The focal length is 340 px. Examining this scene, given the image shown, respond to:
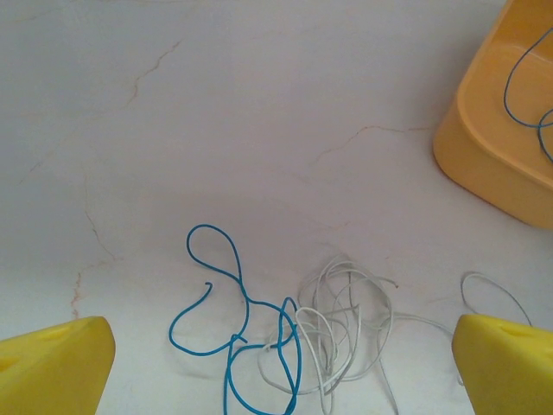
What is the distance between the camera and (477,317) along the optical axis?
85 mm

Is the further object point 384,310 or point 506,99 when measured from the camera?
point 506,99

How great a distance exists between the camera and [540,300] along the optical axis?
269mm

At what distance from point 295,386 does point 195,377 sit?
67mm

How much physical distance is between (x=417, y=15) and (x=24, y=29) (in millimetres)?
430

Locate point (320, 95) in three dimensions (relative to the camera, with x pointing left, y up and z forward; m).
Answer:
(-0.044, 0.111, 0.337)

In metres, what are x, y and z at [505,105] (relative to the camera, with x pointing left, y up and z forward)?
(-0.238, 0.106, 0.351)

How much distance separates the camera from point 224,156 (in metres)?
0.30

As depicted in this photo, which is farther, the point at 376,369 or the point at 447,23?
the point at 447,23

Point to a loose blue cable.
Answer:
(211, 285)

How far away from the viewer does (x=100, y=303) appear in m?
0.24

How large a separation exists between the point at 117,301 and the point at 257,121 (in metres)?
0.19

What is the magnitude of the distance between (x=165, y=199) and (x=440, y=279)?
229mm

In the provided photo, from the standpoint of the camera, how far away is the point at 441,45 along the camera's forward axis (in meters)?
0.39

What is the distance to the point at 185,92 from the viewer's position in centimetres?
32.2

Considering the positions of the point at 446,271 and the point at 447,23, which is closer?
the point at 446,271

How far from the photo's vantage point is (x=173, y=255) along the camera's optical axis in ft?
0.84

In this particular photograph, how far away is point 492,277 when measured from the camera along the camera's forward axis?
10.77 inches
